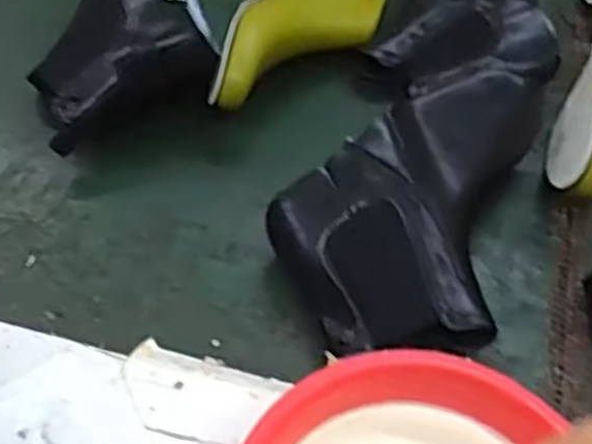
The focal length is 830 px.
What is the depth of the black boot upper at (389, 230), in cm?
60.7
